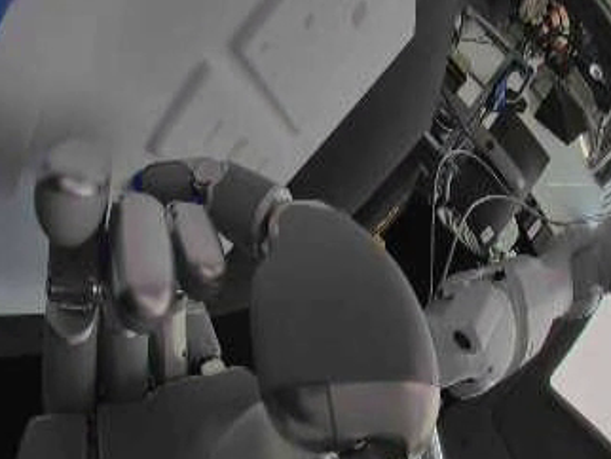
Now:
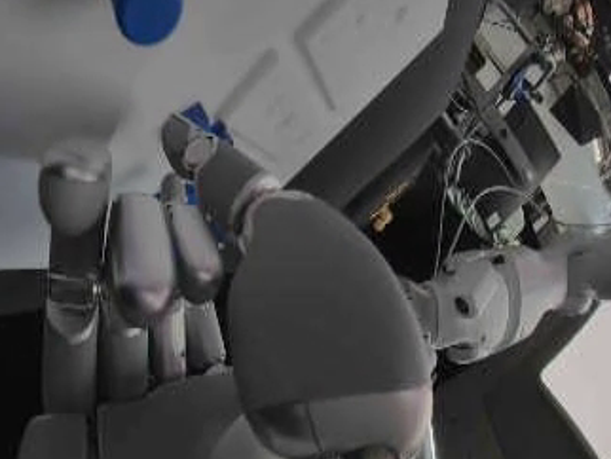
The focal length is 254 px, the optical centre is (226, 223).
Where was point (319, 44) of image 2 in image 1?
[262, 53]
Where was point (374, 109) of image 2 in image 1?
[347, 129]
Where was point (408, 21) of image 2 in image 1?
[371, 23]
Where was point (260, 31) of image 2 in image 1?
[185, 42]
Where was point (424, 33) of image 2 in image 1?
[393, 40]
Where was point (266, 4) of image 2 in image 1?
[186, 10]
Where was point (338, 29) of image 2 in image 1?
[282, 33]
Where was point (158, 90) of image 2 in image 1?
[75, 118]
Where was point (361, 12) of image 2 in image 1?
[308, 11]
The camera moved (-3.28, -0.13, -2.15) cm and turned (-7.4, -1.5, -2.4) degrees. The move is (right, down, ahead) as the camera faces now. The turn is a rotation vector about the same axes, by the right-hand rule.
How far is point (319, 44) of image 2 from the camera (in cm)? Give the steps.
Same point in image 1: (262, 53)
Lens distortion: too large to triangulate
Depth by eye ~ 14.1 cm
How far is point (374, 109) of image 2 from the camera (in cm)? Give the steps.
Same point in image 1: (347, 129)
Lens distortion: too large to triangulate
Depth by eye ~ 27.2 cm
